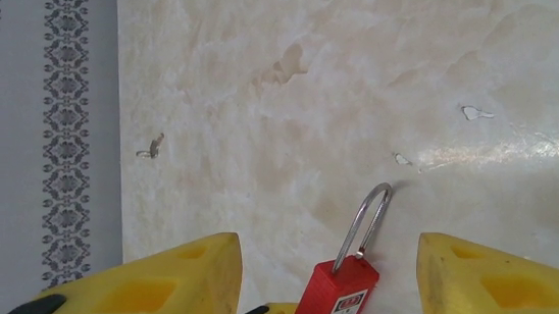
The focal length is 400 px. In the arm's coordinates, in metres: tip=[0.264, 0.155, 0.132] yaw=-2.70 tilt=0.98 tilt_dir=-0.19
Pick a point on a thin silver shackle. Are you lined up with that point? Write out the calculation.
Thin silver shackle: pixel (384, 188)
Going straight down, the gripper lands at: (546, 194)
Error right in the picture ≈ -0.091 m
Error up in the picture ≈ -0.007 m
Picture right, in the arm's axes = (cos(yaw), sin(yaw)) = (cos(-2.70), sin(-2.70)) = (-0.904, -0.427)
Picture up, in the arm's axes = (-sin(yaw), cos(yaw)) = (0.427, -0.904)
Move = error right · picture right + error up · picture up = -0.091 · (-0.904, -0.427) + (-0.007) · (0.427, -0.904) = (0.079, 0.045) m
New position = tip + move = (0.264, 0.155) + (0.079, 0.045) = (0.343, 0.200) m
Distance to move = √(0.079² + 0.045²) = 0.091 m
Lined up (within 0.02 m)? 0.091 ≥ 0.02, so no
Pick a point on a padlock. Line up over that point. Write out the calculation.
Padlock: pixel (341, 285)
Going straight down, the gripper lands at: (546, 194)
Error right in the picture ≈ -0.096 m
Error up in the picture ≈ -0.058 m
Picture right, in the arm's axes = (cos(yaw), sin(yaw)) = (cos(-2.70), sin(-2.70)) = (-0.904, -0.427)
Picture up, in the arm's axes = (-sin(yaw), cos(yaw)) = (0.427, -0.904)
Move = error right · picture right + error up · picture up = -0.096 · (-0.904, -0.427) + (-0.058) · (0.427, -0.904) = (0.062, 0.093) m
New position = tip + move = (0.264, 0.155) + (0.062, 0.093) = (0.326, 0.248) m
Distance to move = √(0.062² + 0.093²) = 0.112 m
Lined up already (within 0.02 m)? 0.112 ≥ 0.02, so no
